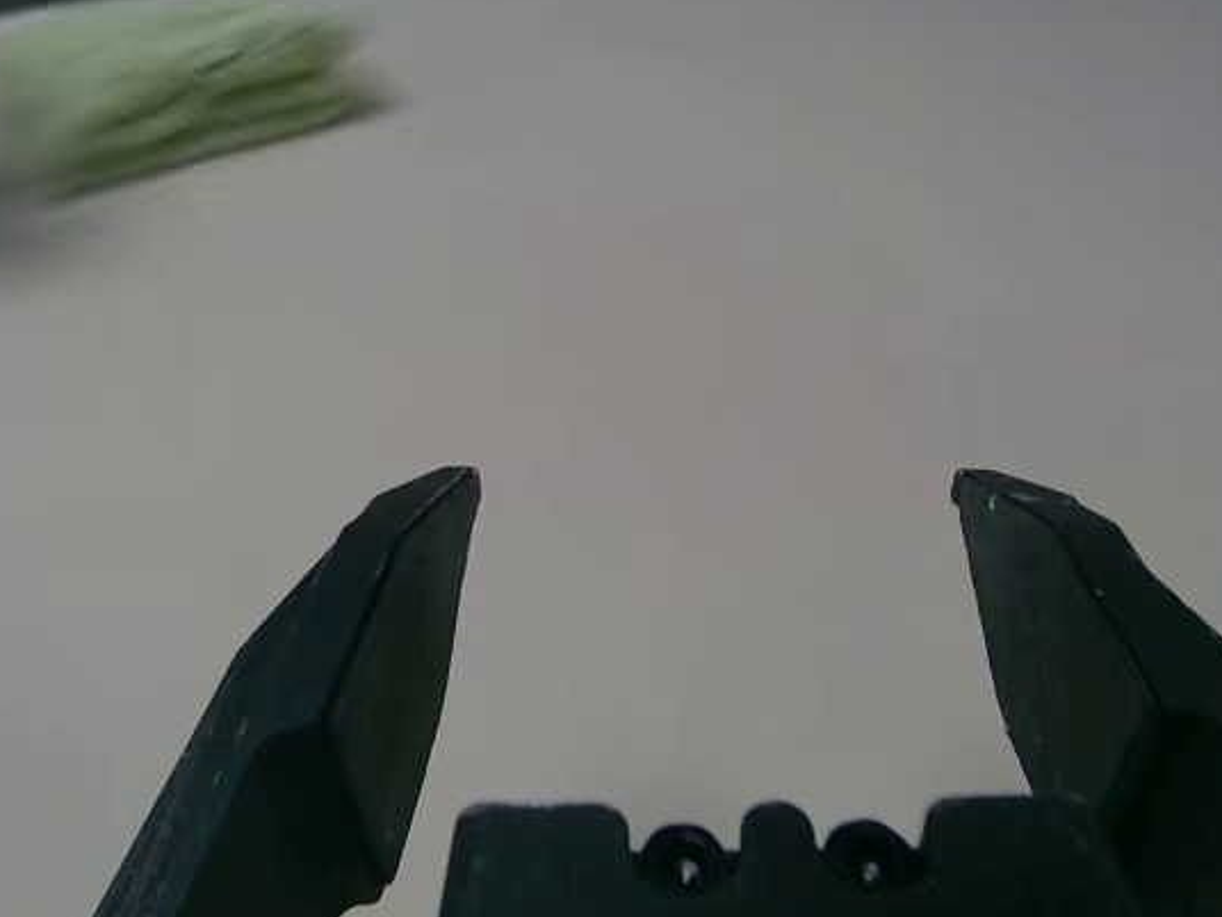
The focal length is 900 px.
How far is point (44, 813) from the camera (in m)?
0.218
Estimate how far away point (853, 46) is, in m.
0.670
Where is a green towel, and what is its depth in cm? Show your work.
Position in the image: (117, 92)
Opposite edges: (4, 118), (347, 32)
Size in pixels = √((347 − 4)² + (118 − 32)²) = 354 px
True size ≈ 19.0 cm
Distance = focal length × true size / size in pixels = 900 × 19.0 / 354 = 48.3 cm
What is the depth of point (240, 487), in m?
0.299
